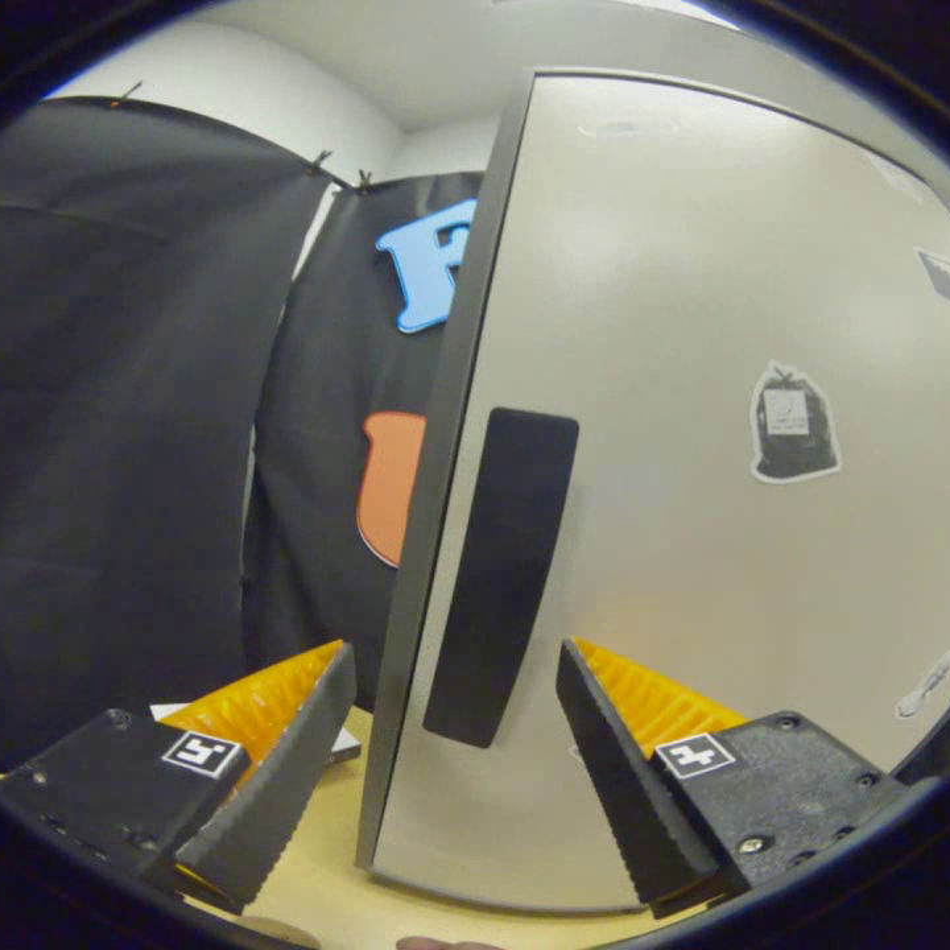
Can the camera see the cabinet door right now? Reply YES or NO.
YES
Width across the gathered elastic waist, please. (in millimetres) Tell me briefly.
I can't see the gathered elastic waist here.
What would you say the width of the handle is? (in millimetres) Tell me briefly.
A grasp on the handle requires a jaw opening of about 27mm.
